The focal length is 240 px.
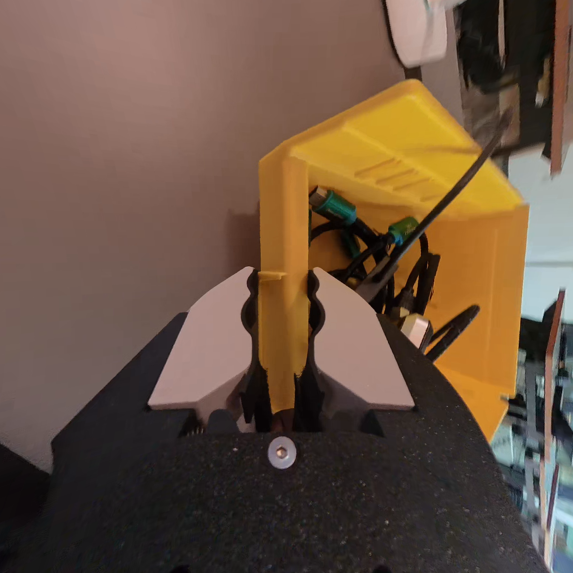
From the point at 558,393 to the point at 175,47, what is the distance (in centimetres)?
286.2

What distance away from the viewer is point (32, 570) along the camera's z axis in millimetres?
38

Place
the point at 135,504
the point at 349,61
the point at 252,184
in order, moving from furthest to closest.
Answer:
the point at 349,61 → the point at 252,184 → the point at 135,504

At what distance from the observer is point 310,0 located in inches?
7.12

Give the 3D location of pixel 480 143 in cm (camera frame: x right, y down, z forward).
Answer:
(203.6, -150.3, 252.5)

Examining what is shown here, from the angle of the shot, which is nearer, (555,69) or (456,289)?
(456,289)

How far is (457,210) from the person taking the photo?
259 millimetres

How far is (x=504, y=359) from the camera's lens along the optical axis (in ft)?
0.917

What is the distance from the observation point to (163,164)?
0.416 feet

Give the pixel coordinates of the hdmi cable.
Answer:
(333,206)

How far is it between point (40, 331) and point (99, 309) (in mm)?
21

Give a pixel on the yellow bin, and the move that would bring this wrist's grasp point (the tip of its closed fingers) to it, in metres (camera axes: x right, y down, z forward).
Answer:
(403, 139), offset (0.058, -0.062, -0.029)

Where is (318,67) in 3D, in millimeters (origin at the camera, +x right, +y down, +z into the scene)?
(25, -174, 191)

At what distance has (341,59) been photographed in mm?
206

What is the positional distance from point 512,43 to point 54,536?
185.1 cm

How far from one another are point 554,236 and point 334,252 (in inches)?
197.09

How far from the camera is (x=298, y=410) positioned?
0.404ft

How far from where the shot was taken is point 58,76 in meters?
0.100

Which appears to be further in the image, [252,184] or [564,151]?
[564,151]
